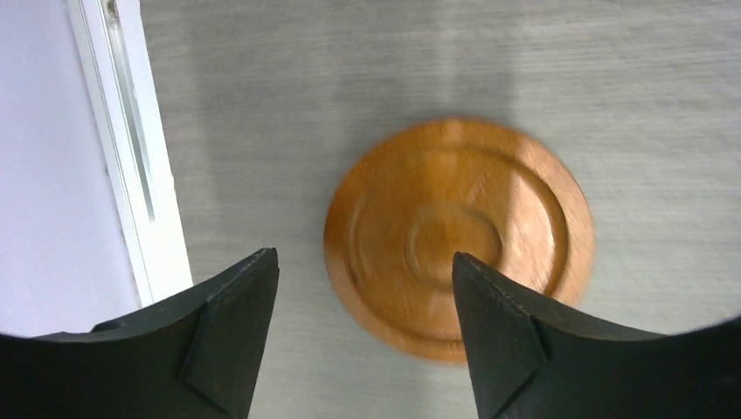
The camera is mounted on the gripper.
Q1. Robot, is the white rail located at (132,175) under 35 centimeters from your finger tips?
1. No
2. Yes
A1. 2. Yes

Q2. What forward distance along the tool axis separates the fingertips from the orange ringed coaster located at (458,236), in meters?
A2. 0.011 meters

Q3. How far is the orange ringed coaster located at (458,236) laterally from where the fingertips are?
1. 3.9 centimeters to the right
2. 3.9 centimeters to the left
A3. 1. 3.9 centimeters to the right

